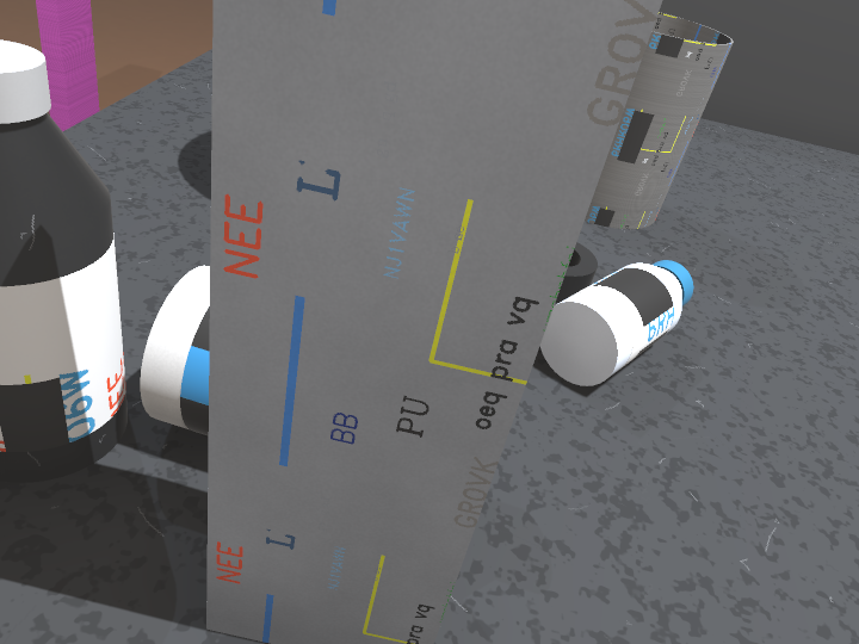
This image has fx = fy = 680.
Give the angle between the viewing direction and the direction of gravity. Roughly 56°.
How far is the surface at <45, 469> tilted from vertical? Roughly 0°.
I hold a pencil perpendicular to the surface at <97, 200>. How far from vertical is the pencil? Roughly 60°.
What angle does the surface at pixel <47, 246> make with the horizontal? Roughly 90°.
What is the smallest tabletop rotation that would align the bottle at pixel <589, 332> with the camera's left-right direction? Roughly 47°.
